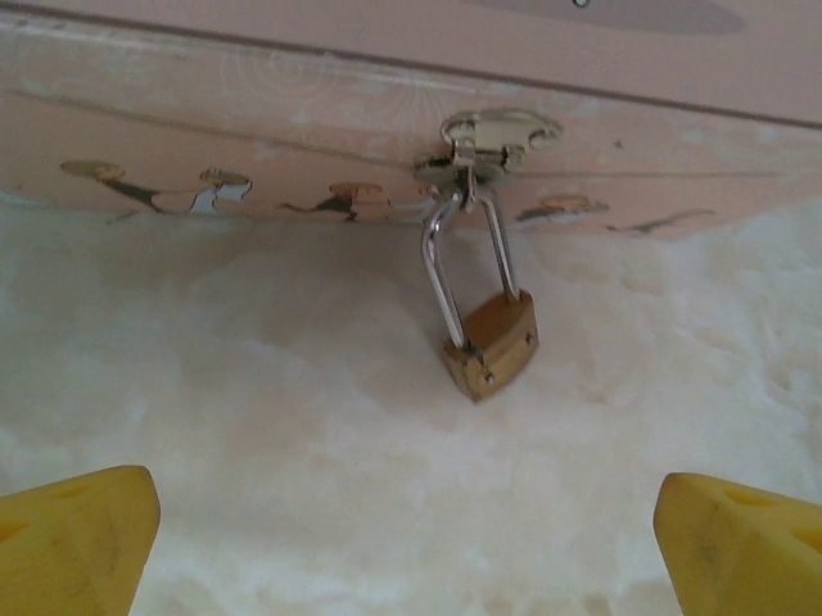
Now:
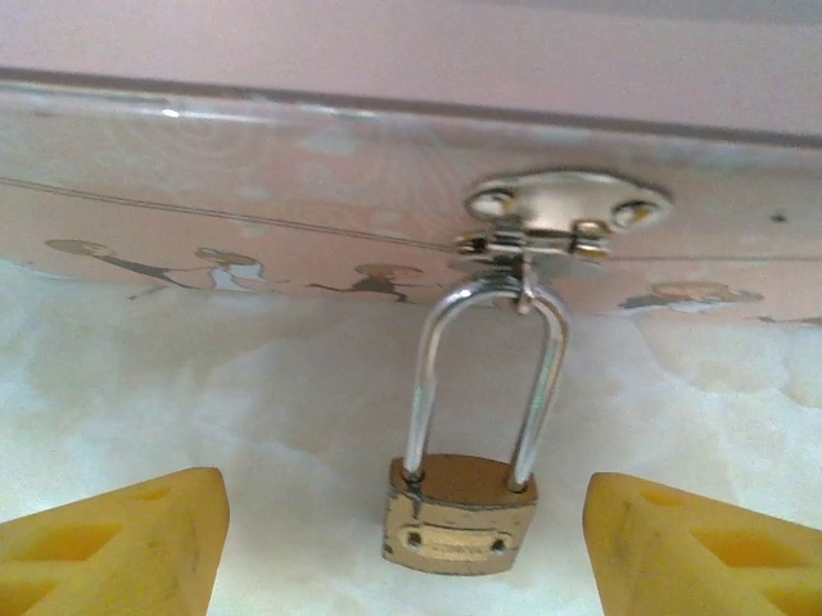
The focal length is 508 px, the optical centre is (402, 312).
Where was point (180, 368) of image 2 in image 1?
[161, 284]
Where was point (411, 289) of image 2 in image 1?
[364, 207]
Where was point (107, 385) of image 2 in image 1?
[93, 301]
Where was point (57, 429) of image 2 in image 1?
[48, 342]
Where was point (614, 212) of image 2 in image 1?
[530, 138]
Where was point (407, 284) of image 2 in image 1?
[363, 202]
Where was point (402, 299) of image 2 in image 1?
[351, 218]
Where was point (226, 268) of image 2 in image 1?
[217, 190]
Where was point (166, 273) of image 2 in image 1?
[153, 197]
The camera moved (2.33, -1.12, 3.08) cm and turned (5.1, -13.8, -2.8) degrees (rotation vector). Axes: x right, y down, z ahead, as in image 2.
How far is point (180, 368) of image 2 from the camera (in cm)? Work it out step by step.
In image 1: (161, 284)
Lens distortion: small
Corrected for the turn = (161, 284) rotated by (-5.1, 13.8, 2.8) degrees = (299, 322)
Parallax in x = 299 - 180 = 119 px
Pixels from centre = 299 - 402 = -103 px
Depth = (focal length * move right - pixels from centre * move ahead) / parallax = (508 * 2.33 - (-103) * 3.08) / 119 = (1183.64 - (-317.24)) / 119 = 1500.88 / 119 = 12.6 cm
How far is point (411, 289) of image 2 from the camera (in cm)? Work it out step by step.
In image 1: (364, 207)
Lens distortion: small
Corrected for the turn = (364, 207) rotated by (-5.1, 13.8, 2.8) degrees = (491, 254)
Parallax in x = 491 - 411 = 80 px
Pixels from centre = 491 - 402 = 89 px
Depth = (focal length * move right - pixels from centre * move ahead) / parallax = (508 * 2.33 - 89 * 3.08) / 80 = (1183.64 - 274.12) / 80 = 909.52 / 80 = 11.4 cm
